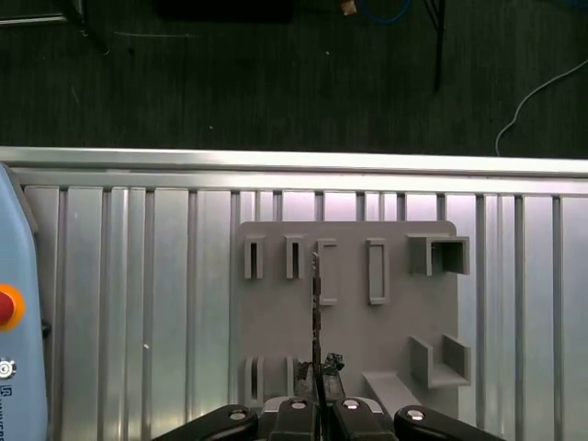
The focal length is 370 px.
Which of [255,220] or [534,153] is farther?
[534,153]

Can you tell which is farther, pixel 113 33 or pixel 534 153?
pixel 534 153

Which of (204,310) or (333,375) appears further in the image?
(204,310)

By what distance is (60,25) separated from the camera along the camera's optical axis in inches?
44.09

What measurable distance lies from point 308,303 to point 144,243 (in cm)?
16.1

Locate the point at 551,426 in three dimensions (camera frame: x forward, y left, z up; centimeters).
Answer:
(35.3, -25.3, -19.7)

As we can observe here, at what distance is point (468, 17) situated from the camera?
1.21 meters

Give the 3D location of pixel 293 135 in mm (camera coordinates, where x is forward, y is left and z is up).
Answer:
(1146, -3, 282)

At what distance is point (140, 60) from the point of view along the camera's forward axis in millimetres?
1128

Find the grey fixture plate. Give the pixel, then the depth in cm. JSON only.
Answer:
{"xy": [354, 335], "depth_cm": 33.7}

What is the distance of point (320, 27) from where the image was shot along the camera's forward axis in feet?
3.83

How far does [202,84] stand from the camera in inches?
44.67

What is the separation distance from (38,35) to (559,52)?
67.24 inches

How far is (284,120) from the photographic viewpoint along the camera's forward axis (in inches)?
45.10

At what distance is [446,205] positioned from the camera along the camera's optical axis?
0.35 m

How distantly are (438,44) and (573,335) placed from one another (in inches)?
40.04

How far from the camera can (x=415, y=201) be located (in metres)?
0.35

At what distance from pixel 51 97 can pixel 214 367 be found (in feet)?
3.81
